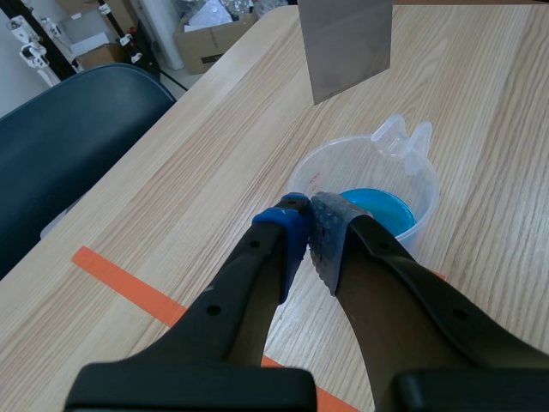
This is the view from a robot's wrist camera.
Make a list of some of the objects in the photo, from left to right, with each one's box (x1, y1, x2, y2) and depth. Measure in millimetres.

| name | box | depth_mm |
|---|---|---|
| dark blue chair | [0, 64, 176, 279] | 460 |
| orange tape strip | [72, 246, 358, 412] | 292 |
| cardboard box | [79, 44, 127, 70] | 1807 |
| cardboard box | [174, 14, 256, 74] | 1925 |
| clear plastic measuring cup | [288, 115, 439, 255] | 244 |
| blue round object | [341, 188, 416, 236] | 259 |

